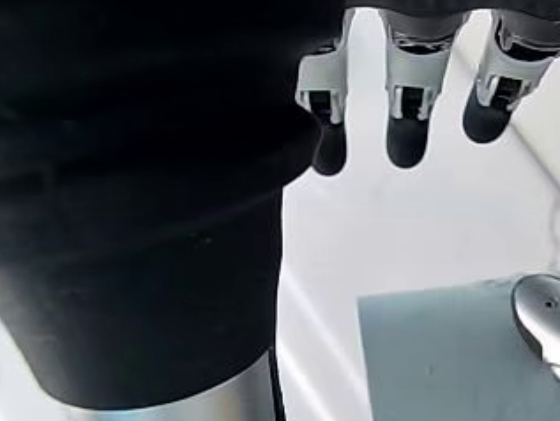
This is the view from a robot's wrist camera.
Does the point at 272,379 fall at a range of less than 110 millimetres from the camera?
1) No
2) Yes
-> 2
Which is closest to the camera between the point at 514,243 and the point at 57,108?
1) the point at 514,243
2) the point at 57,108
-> 2
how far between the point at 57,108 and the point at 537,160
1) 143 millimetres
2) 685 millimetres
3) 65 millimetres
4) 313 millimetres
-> 2
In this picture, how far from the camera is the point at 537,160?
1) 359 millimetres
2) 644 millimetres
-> 2
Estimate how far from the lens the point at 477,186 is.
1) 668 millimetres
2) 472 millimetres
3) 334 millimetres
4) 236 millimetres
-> 1
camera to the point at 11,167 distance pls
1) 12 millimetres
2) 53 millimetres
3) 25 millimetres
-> 2
